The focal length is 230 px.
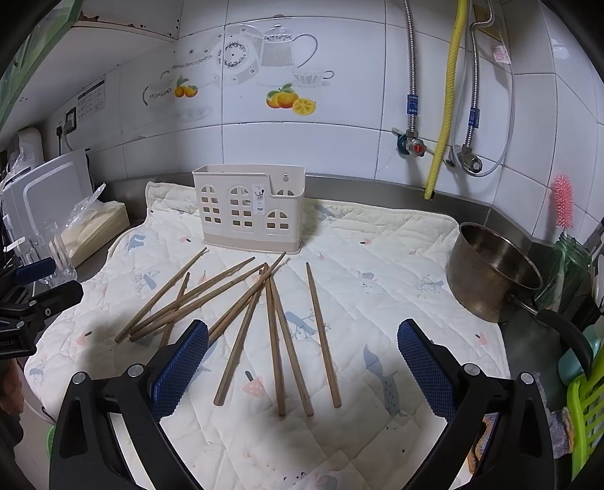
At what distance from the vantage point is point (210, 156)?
0.47m

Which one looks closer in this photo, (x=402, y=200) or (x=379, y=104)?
(x=379, y=104)

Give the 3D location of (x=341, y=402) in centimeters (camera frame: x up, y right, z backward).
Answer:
(-15.0, 3.8, -18.3)

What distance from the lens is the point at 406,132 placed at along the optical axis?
14.91 inches

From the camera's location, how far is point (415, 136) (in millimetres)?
368

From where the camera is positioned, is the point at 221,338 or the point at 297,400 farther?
the point at 221,338

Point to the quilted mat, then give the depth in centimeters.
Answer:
(396, 264), 39.3 centimeters

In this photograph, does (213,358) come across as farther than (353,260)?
No

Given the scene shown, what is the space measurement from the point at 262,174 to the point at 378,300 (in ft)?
0.82

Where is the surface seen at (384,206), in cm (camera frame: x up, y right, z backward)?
(8.2, 17.1, -46.1)

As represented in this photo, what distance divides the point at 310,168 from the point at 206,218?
0.757 feet

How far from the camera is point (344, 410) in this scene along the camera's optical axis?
0.18m

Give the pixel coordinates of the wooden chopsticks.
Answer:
(275, 339)

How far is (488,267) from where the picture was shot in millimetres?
243

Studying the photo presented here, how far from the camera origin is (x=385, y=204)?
459 mm

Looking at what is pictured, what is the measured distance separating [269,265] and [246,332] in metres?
0.14

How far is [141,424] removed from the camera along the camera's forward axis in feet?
0.12

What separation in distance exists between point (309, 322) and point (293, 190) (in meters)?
0.23

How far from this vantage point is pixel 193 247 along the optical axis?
0.41 meters
